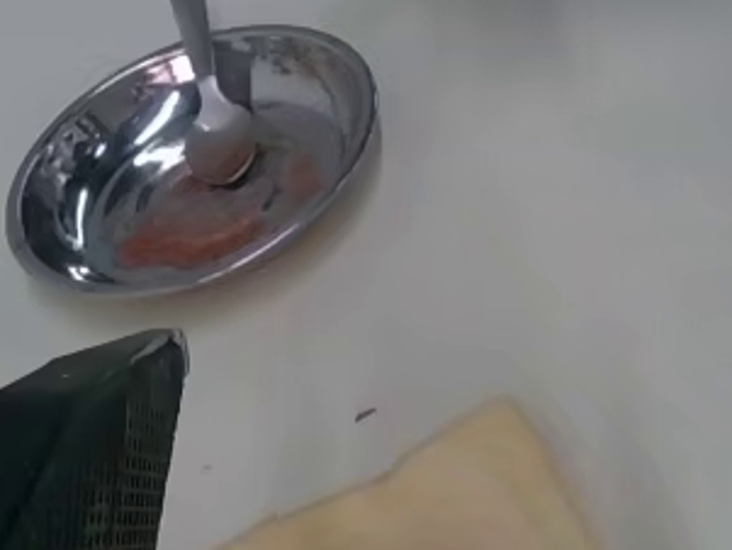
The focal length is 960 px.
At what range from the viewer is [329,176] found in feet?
1.115

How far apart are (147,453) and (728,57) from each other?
0.293 m

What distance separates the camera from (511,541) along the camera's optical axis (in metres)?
0.220

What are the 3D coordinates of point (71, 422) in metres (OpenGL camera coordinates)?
(-0.022, -0.011, -0.074)

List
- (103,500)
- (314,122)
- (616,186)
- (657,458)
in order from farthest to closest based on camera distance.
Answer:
(314,122)
(616,186)
(657,458)
(103,500)

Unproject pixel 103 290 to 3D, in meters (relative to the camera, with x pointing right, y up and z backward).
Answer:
(-0.082, -0.005, -0.309)

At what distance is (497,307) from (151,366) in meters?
0.198

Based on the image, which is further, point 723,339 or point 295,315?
point 295,315

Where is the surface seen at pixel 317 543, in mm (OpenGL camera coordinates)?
(-12, -65, -235)

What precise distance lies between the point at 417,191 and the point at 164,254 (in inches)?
3.60

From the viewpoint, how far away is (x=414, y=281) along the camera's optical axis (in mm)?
299

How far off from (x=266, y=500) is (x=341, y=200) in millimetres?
113

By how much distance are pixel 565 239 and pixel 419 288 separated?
0.154 feet

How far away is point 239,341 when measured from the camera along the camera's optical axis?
0.305 metres

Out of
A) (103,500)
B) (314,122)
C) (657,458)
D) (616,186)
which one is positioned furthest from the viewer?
(314,122)

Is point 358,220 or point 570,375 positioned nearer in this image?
point 570,375

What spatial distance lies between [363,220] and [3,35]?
0.281 metres

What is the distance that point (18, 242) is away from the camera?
0.336 m

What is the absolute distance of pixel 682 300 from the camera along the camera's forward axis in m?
0.262

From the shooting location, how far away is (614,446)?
0.239m

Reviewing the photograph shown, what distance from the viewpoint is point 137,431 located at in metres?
0.087

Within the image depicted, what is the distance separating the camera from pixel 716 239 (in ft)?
0.898
